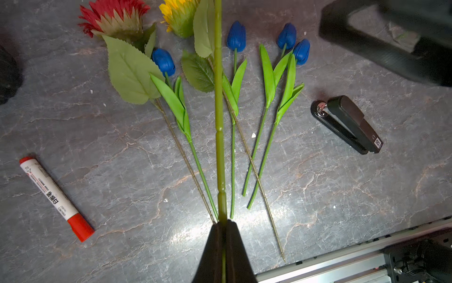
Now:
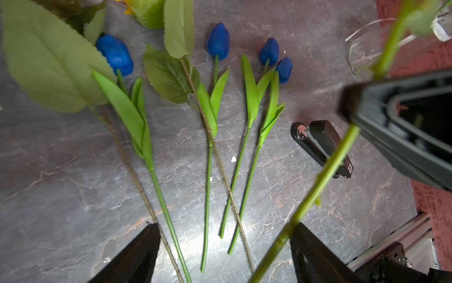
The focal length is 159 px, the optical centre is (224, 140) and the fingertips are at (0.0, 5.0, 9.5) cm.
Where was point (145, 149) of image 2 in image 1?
[185, 128]
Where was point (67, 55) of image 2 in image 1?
[137, 67]
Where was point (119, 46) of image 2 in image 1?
[165, 56]
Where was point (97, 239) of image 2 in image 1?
[159, 186]
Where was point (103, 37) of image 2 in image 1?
[155, 50]
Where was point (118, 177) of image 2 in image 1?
[169, 147]
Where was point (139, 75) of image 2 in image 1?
[179, 74]
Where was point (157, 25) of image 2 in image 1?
[189, 34]
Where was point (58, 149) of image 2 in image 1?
[134, 129]
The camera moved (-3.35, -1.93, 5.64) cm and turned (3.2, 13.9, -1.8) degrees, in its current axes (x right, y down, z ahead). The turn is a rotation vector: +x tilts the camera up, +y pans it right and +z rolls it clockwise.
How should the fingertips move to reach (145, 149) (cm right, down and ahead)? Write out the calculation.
In image 1: (185, 128)
Lens distortion: small, but non-square pixels can throw off triangulation
Depth ≈ 19.4 cm
Right of the camera = (x − centre x) × depth ÷ focal length = (145 − 224) × 19.4 ÷ 159 = -9.6 cm
Down from the camera = (y − centre y) × depth ÷ focal length = (149 − 140) × 19.4 ÷ 159 = 1.1 cm
From the fingertips = (right, down, depth) − fingertips = (-9.6, 1.1, 19.4) − (0.0, 5.0, 9.5) = (-9.6, -3.9, 9.9) cm
Between the fingers? no
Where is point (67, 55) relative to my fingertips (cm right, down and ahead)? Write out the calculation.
In image 1: (137, 67)
Lens distortion: small
With the camera's turn undone = (137, 67) rotated by (-3.2, -13.9, 1.8) degrees = (84, 61)
Disparity in x = 84 − 67 = 17 px
Pixels from centre = 84 − 224 = -140 px
Depth = (focal length × move right − pixels from centre × move ahead) ÷ disparity = (159 × (-3.35) − (-140) × 5.64) ÷ 17 = (-532.65 − (-789.6)) ÷ 17 = 256.95 ÷ 17 = 15.1 cm
Right of the camera ≈ -15.0 cm
Down from the camera ≈ -7.6 cm
From the fingertips = (right, down, depth) − fingertips = (-15.0, -7.6, 15.1) − (0.0, 5.0, 9.5) = (-15.0, -12.6, 5.6) cm
Between the fingers? no
